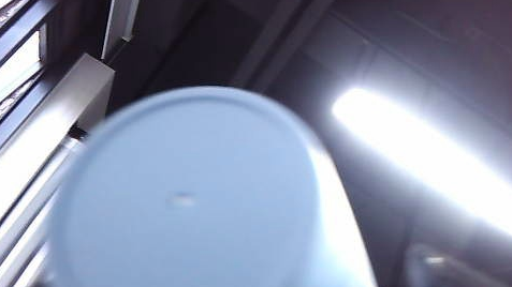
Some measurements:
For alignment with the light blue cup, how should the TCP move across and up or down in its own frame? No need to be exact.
Left: 8 mm, up: 28 mm

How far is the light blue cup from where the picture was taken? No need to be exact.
82 mm

